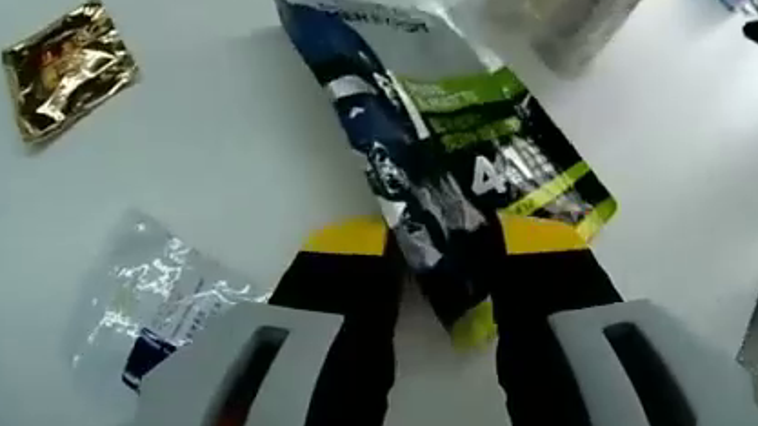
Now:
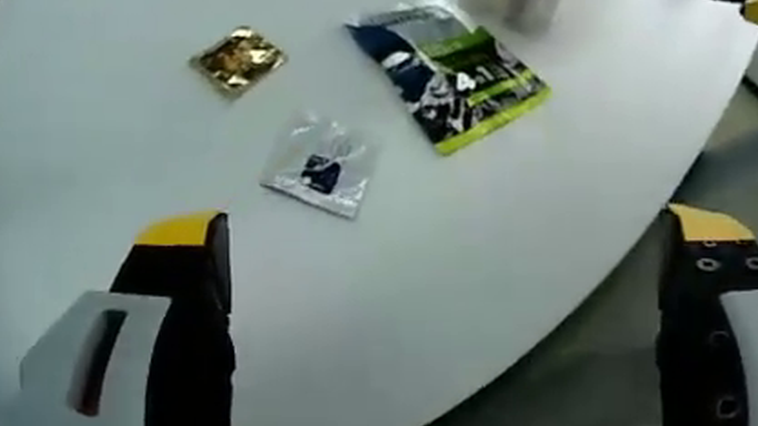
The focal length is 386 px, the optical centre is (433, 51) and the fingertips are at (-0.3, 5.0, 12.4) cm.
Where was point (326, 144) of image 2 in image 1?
[174, 311]
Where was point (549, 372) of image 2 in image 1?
out of view
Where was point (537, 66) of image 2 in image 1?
[586, 144]
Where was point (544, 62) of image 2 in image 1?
[593, 127]
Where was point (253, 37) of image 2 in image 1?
[101, 21]
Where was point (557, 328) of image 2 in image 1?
out of view
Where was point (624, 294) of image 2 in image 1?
out of view
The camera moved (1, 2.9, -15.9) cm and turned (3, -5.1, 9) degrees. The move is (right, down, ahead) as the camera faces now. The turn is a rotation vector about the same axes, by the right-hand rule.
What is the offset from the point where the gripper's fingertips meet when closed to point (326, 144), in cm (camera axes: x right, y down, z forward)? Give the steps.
Match in image 1: (174, 311)
Lens distortion: too large to triangulate
Estimated depth ≈ 23.8 cm
Right of the camera ≈ -7.0 cm
Down from the camera ≈ 6.0 cm
From the fingertips = (right, down, depth) - fingertips = (-7.0, 6.0, 23.8) - (-0.3, 5.0, 12.4) = (-6.7, 1.0, 11.4) cm
Between the fingers? no
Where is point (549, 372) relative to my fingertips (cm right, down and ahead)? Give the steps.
Match in image 1: out of view, so can't triangulate
Estimated depth ≈ 14.5 cm
Right of the camera ≈ 6.2 cm
Down from the camera ≈ 17.1 cm
From the fingertips = (right, down, depth) - fingertips = (6.2, 17.1, 14.5) - (-0.3, 5.0, 12.4) = (6.5, 12.1, 2.1) cm
Between the fingers? no
